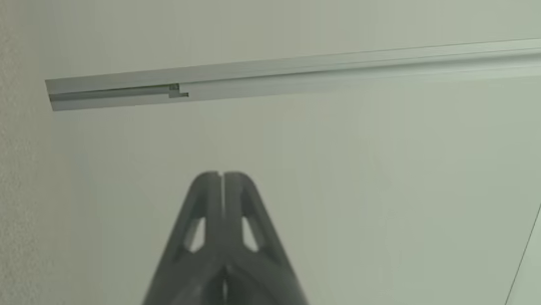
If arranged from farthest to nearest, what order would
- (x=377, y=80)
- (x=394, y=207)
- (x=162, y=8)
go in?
(x=394, y=207), (x=377, y=80), (x=162, y=8)

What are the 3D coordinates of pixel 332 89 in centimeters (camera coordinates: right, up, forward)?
(10.4, 10.8, 84.9)

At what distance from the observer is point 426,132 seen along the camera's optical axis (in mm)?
902

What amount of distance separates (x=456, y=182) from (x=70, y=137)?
2.358 feet

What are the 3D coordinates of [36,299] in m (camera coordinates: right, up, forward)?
(-0.191, -0.120, 0.383)

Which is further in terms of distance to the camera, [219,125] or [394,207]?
[394,207]

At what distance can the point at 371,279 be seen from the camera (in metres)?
1.09

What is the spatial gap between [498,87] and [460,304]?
0.53m

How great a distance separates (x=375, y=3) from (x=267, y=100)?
23.4 centimetres

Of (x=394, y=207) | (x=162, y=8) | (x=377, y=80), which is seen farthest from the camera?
(x=394, y=207)

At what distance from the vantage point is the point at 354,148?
0.92 metres

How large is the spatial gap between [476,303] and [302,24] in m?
0.77

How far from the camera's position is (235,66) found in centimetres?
82.0

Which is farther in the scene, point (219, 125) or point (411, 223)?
point (411, 223)

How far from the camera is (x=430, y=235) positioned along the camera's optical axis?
3.369 feet

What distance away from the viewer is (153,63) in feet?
2.61

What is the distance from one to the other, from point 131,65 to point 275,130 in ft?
0.90

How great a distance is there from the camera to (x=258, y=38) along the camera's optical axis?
31.68 inches

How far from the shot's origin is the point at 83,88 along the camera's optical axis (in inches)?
31.08

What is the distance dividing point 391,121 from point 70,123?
1.857 ft

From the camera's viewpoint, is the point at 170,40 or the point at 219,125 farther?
the point at 219,125

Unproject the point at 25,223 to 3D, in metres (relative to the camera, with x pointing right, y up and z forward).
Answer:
(-0.195, -0.056, 0.374)

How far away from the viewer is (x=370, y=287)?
1104 millimetres
